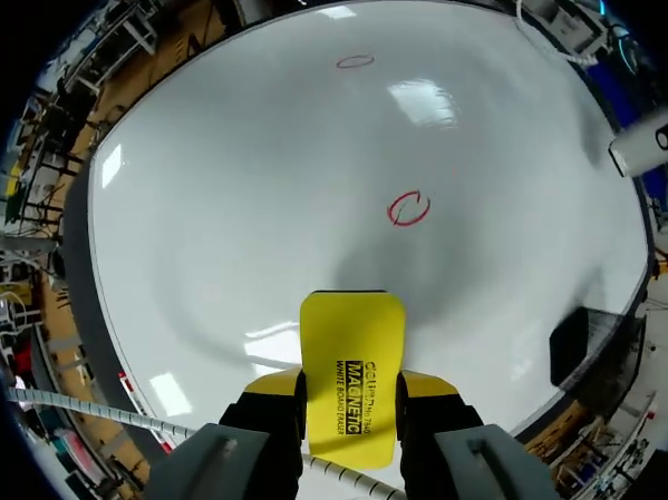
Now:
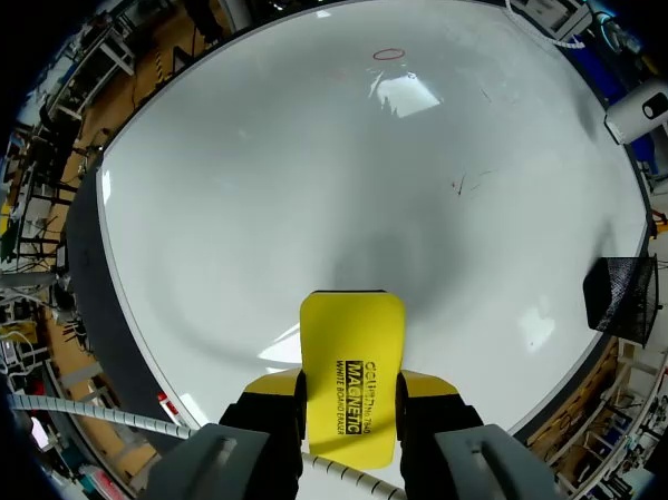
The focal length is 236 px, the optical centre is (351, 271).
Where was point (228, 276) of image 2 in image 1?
[171, 282]
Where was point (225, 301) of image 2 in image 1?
[169, 303]
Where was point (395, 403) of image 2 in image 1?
on the gripper
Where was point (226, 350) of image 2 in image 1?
[168, 345]
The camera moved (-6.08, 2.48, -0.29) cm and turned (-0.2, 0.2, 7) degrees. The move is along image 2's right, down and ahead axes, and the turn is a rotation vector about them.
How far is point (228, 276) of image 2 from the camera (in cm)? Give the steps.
Match in image 1: (171, 282)
Lens distortion: too large to triangulate
Depth ≈ 16.6 cm
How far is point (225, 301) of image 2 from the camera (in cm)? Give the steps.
Match in image 1: (169, 303)
Lens distortion: too large to triangulate
Depth ≈ 16.6 cm
